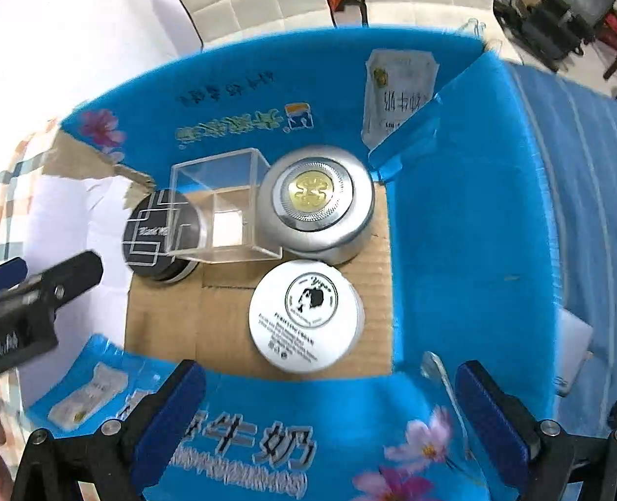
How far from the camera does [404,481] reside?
0.108 m

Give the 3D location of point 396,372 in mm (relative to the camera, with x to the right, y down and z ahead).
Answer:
(57, 80, 179)

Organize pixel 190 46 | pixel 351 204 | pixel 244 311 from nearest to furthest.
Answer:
1. pixel 351 204
2. pixel 244 311
3. pixel 190 46

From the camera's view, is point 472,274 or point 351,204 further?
point 351,204

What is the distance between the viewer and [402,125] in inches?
6.84

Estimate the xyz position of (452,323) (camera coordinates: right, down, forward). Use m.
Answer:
(0.076, 0.038, 0.143)

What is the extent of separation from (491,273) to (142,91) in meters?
0.237

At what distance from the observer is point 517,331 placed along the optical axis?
0.323 feet

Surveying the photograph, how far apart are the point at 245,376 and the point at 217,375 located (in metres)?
0.022

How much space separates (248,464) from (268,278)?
0.361ft

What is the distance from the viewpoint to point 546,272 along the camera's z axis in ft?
0.290

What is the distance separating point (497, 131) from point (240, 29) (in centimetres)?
91.2

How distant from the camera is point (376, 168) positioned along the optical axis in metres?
0.211

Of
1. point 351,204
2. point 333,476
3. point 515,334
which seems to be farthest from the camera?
point 351,204

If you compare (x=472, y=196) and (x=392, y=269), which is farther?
(x=392, y=269)

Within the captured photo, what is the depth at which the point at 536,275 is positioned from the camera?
0.304 feet

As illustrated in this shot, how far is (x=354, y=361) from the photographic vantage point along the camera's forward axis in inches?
7.62

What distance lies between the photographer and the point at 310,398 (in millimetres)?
181

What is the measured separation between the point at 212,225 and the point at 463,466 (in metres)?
0.240

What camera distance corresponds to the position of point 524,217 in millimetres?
101

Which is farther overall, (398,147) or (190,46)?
(190,46)

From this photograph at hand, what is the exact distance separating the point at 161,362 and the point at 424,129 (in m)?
0.263

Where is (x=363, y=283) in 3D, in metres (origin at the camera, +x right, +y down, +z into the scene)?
(0.038, 0.023, 0.203)
